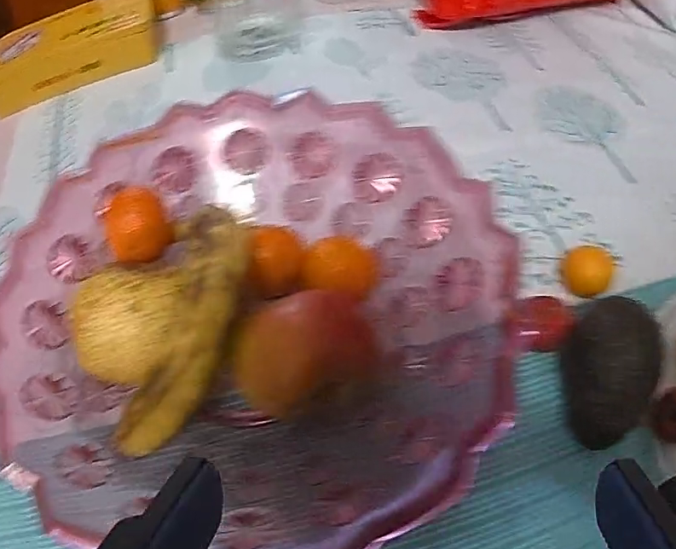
Input: Which of the spot at pixel (464, 78) and the spot at pixel (632, 501) is at the greater distance from the camera?
Output: The spot at pixel (464, 78)
Input: Could you tell me how far apart the spot at pixel (551, 430) and the spot at pixel (221, 265) really are? Round it.
Output: ~8 inches
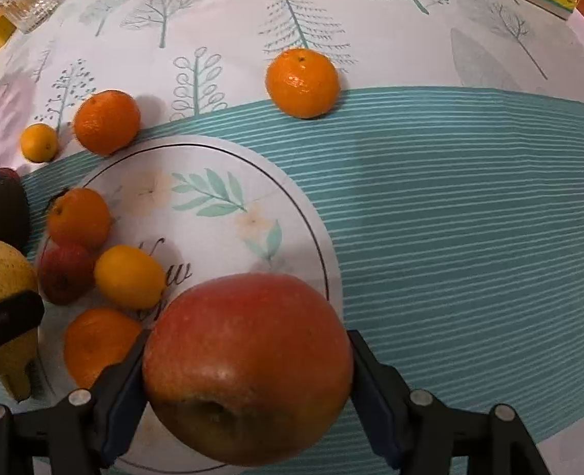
Input: Which of the spot at pixel (186, 442) and the spot at pixel (516, 282) is at the greater distance from the camera?
Output: The spot at pixel (516, 282)
Input: Could you tell me how far apart the spot at pixel (303, 308) and the spot at pixel (129, 106) really are? Round it.
Output: ~6 inches
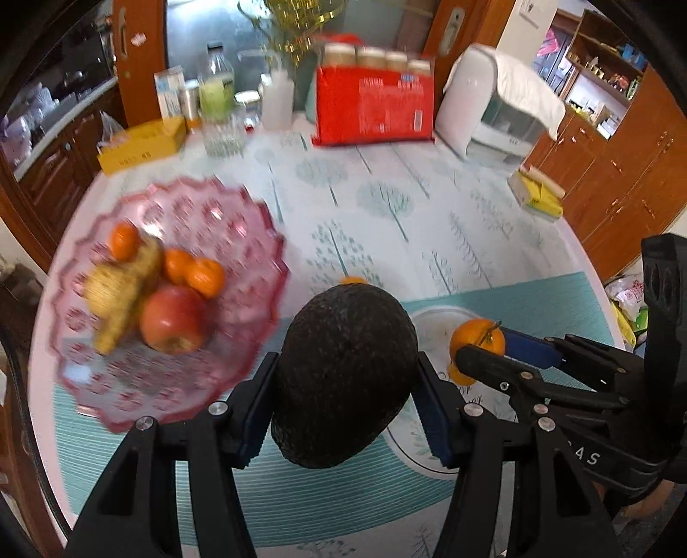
Input: Which of the spot at pixel (136, 159) and the spot at pixel (503, 353) is at the greater distance from the camera?
Output: The spot at pixel (136, 159)
Input: Could you tell me how far apart the spot at pixel (136, 159) and the spot at pixel (402, 352) really are? Round it.
Output: ~22 inches
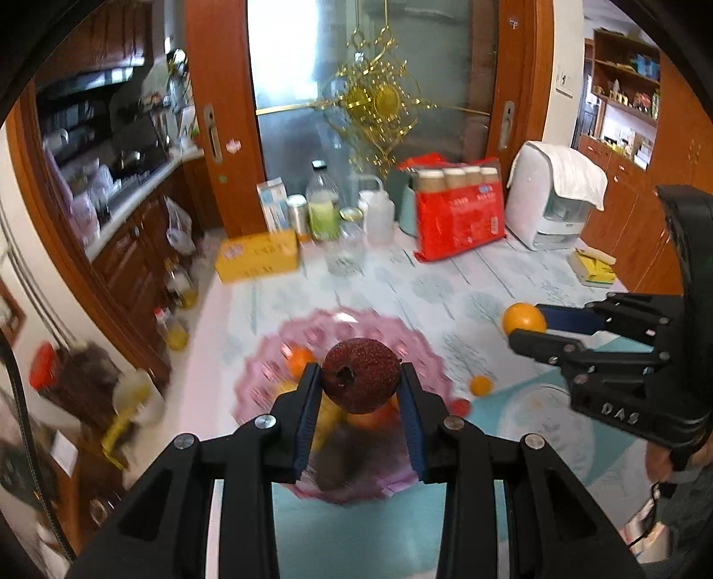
Input: Which of the spot at pixel (496, 152) and the spot at pixel (583, 392) is at the greater distance from the camera?
Output: The spot at pixel (496, 152)
Input: Could you tell me how far apart the spot at pixel (430, 247) and the spot at pixel (583, 392) really are? Round it.
Output: ~20 inches
